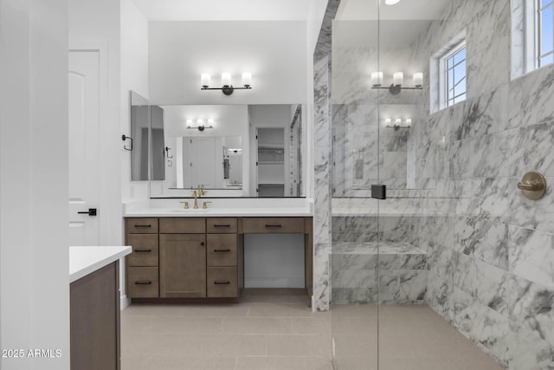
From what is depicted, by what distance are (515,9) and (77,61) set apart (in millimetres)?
3486

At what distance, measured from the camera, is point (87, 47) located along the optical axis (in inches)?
120

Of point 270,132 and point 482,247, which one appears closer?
point 482,247

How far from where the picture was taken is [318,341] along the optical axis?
96.7 inches

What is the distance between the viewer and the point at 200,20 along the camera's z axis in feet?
12.1

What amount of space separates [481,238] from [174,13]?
12.4ft

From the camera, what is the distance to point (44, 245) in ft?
2.72

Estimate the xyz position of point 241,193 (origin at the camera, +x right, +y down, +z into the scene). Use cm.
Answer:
(-39, 10, 378)

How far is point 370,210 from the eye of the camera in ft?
4.33

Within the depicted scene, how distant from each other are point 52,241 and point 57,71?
1.45 feet

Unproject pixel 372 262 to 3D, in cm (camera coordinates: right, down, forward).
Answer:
(37, 30, 130)

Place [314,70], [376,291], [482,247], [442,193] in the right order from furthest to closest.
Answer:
[314,70], [376,291], [442,193], [482,247]

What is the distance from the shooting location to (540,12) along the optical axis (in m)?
0.47

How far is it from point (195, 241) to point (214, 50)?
6.91 feet

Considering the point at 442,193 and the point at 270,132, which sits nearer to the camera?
the point at 442,193

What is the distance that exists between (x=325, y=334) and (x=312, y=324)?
8.0 inches

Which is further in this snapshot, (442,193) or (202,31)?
(202,31)

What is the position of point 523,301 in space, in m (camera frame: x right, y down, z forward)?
(0.37, 0.17, 0.50)

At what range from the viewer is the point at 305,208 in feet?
11.7

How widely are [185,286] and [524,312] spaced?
2991 mm

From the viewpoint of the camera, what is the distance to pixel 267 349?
7.68ft

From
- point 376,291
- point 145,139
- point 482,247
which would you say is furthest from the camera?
point 145,139

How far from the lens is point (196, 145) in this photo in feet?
12.5
